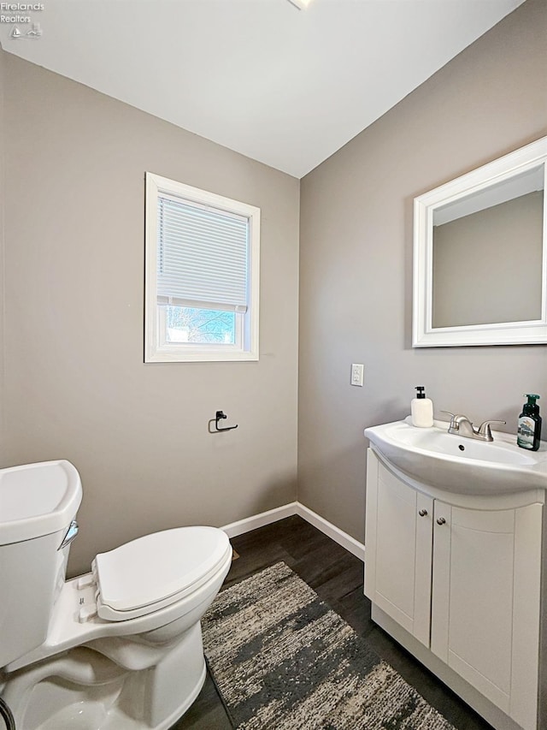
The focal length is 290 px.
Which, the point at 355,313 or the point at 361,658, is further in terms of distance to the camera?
the point at 355,313

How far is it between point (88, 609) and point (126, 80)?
7.02 ft

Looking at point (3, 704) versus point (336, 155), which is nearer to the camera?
point (3, 704)

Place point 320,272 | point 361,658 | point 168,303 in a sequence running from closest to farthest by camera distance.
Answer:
point 361,658
point 168,303
point 320,272

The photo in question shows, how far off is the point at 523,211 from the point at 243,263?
4.62 feet

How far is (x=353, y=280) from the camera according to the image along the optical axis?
1.73 meters

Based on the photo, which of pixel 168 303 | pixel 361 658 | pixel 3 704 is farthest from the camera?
pixel 168 303

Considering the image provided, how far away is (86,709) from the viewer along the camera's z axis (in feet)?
2.89

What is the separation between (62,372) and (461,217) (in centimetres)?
193

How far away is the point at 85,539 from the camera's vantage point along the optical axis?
1415mm

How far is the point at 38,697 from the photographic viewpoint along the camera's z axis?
84cm

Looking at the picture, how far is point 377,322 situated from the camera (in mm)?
1592

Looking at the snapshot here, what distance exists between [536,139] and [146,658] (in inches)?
84.6

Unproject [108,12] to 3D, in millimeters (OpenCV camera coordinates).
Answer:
(-626, -1334, 1094)

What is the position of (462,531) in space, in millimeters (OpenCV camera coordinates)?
(617, 543, 941)

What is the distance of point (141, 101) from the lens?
1.47 meters

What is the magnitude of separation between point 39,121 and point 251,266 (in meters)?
1.17

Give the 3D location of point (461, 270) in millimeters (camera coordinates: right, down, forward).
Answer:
(827, -413, 1268)

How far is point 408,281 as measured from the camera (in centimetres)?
145

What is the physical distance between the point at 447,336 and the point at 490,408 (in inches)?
13.2

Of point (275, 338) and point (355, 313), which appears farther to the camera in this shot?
point (275, 338)

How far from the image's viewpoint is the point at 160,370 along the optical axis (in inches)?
63.5

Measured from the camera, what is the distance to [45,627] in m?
0.77
